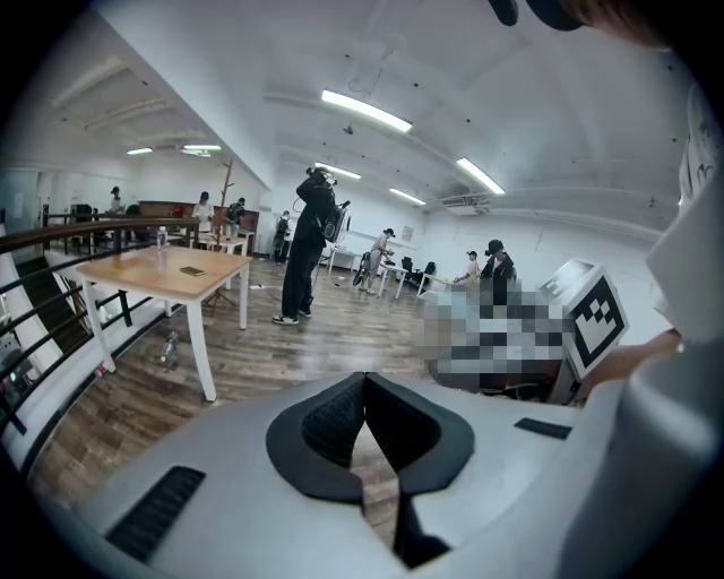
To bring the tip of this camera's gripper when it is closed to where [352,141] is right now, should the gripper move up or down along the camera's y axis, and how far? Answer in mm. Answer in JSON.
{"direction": "up", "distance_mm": 3491}

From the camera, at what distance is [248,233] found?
4.315m

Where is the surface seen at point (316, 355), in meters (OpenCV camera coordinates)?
(-0.453, 0.643, 1.549)

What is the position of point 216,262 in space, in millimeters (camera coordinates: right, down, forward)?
(-1082, -193, 1027)

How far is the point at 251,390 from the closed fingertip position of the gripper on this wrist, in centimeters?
133.1

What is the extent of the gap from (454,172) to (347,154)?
2731 mm

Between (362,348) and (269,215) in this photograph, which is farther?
(269,215)

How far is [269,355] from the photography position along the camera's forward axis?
53.09 inches

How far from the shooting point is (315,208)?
1.621 m

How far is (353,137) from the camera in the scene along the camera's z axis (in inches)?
121.35

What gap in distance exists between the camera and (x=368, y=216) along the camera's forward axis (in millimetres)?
5619

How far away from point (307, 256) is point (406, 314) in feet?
7.594

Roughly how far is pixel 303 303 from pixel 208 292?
148.2cm

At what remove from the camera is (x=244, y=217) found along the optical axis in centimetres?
459.2

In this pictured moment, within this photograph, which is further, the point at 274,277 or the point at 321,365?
the point at 274,277

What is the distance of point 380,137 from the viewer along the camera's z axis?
292.7 centimetres

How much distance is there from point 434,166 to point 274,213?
4.781 metres

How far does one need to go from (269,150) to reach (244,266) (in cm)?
406.2

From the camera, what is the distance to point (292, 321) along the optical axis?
1.922 m

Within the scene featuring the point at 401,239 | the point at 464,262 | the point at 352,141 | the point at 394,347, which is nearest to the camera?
the point at 394,347

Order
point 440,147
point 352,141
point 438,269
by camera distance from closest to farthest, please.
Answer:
point 440,147 → point 352,141 → point 438,269

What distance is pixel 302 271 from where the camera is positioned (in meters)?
1.813

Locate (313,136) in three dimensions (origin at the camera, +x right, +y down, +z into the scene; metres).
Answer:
(-1.175, -3.639, 3.173)

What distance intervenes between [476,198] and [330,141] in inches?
155.78

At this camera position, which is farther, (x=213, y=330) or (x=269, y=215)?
(x=269, y=215)

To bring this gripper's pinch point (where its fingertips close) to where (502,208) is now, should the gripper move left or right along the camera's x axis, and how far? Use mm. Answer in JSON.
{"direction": "right", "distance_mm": 3415}

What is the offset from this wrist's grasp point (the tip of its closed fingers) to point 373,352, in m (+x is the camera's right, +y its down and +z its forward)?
(0.110, 0.662, 1.744)
